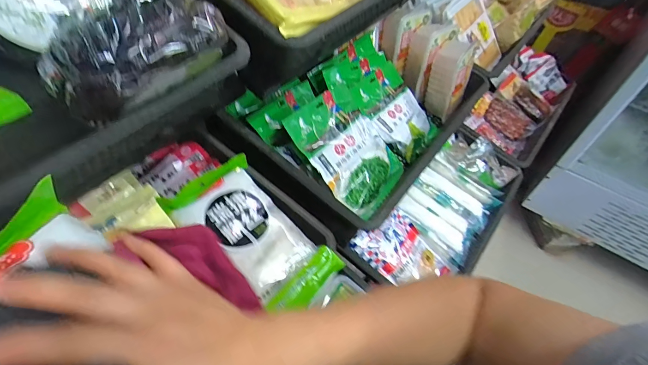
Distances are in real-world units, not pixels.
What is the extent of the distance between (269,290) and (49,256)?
0.998ft

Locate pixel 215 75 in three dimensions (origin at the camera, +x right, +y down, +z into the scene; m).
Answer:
(-0.135, -0.133, 0.436)

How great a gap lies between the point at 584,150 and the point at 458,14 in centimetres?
81.4

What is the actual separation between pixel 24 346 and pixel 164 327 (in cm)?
6.4

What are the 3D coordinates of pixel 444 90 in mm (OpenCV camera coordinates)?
(285, -216, 829)

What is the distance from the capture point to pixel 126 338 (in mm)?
196

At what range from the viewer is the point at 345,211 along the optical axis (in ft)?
1.988

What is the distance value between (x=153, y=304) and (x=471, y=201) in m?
0.920

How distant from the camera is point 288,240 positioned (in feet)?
1.730

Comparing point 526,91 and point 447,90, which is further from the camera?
point 526,91

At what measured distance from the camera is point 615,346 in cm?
21.5

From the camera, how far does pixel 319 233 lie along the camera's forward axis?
1.895ft

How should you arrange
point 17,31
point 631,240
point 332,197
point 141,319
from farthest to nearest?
point 631,240 → point 332,197 → point 17,31 → point 141,319

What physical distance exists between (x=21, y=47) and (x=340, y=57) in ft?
1.907

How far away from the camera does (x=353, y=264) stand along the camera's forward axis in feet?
2.589

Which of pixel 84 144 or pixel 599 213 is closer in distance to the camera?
pixel 84 144

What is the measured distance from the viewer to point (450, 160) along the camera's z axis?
1030 mm

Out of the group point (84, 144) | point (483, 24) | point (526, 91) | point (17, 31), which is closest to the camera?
point (84, 144)

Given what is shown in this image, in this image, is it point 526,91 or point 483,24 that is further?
point 526,91

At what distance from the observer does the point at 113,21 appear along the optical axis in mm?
320

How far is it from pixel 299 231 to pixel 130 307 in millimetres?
350

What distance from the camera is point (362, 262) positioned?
0.808m

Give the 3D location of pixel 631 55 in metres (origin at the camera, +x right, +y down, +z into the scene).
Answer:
(0.925, -0.383, 1.059)
